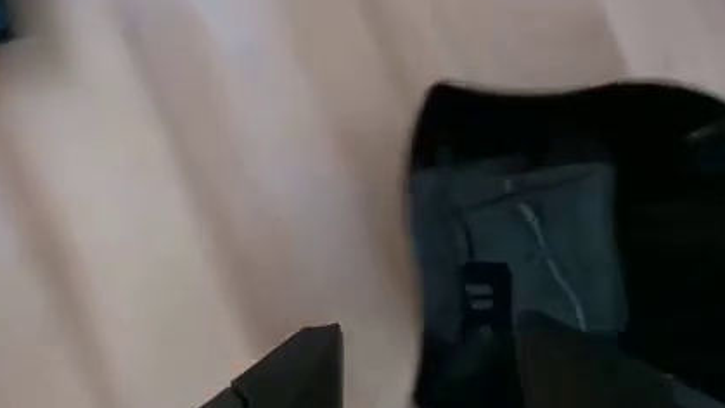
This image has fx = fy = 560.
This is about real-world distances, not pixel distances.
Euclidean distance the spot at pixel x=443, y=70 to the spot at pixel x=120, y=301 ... 5 in
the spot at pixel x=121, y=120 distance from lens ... 6 in
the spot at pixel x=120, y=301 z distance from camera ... 6 in
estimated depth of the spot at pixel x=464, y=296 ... 6 in
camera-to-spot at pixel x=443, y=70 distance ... 7 in
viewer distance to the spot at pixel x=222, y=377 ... 6 in
